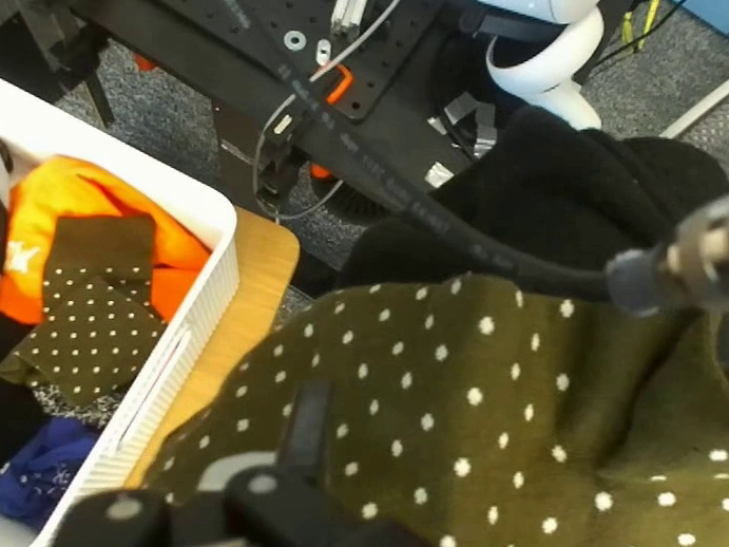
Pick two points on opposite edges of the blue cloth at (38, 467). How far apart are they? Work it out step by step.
True size ≈ 9.0 cm
Opposite edges: (7, 517), (71, 417)
Apparent size = √((71 − 7)² + (517 − 417)²) = 119 px
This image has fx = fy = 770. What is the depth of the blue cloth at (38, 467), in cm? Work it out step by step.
Depth = focal length × true size ÷ apparent size = 770 × 9.0 ÷ 119 = 58.2 cm
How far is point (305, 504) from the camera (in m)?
0.109
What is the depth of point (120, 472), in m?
0.590
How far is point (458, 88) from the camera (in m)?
0.718
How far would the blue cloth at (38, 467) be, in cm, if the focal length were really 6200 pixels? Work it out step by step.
Depth = focal length × true size ÷ apparent size = 6200 × 9.0 ÷ 119 = 468.9 cm
